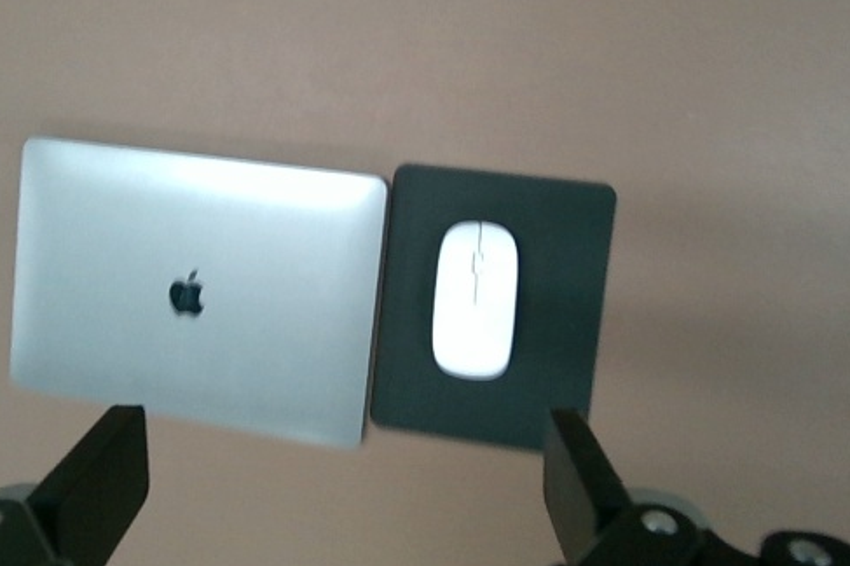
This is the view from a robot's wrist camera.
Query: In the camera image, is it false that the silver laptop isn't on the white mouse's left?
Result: Yes
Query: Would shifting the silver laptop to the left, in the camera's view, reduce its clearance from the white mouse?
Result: No
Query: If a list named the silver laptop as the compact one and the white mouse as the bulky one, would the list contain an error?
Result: Yes
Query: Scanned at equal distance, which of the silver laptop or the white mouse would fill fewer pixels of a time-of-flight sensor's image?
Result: The white mouse
